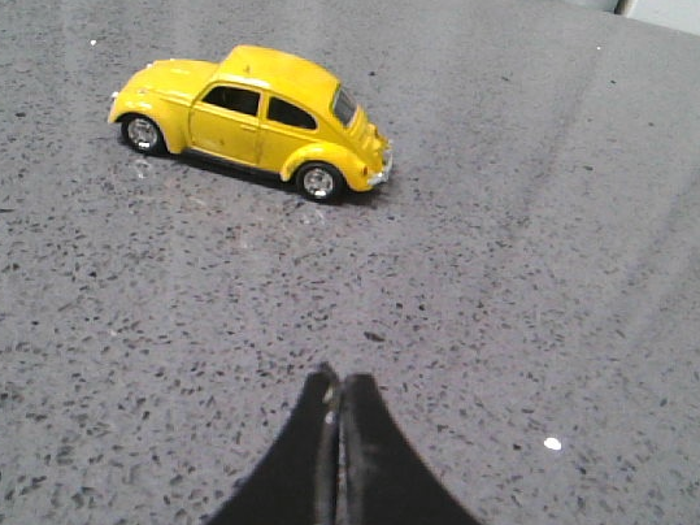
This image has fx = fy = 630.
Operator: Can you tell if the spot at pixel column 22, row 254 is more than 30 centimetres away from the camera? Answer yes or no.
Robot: No
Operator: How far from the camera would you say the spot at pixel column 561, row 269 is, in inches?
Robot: 9.6 inches
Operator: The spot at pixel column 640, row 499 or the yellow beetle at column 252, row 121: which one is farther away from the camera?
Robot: The yellow beetle at column 252, row 121
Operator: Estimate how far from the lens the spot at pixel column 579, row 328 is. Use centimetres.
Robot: 21.8 centimetres
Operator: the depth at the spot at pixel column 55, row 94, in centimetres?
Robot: 26.4 centimetres
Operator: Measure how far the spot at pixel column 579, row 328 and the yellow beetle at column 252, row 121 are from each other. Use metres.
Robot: 0.136 metres
